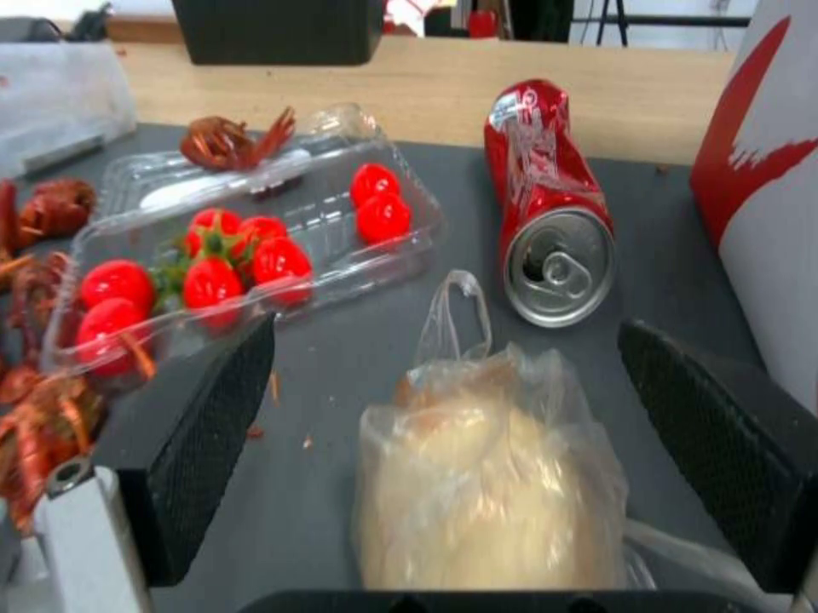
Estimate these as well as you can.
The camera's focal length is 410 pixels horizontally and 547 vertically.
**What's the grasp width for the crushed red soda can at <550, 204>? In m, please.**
0.052

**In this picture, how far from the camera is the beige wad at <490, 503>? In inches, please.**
4.3

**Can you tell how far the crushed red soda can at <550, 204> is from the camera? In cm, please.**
19.3

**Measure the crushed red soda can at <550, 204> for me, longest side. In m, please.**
0.143

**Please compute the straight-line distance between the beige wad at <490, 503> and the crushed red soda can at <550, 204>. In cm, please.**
12.1

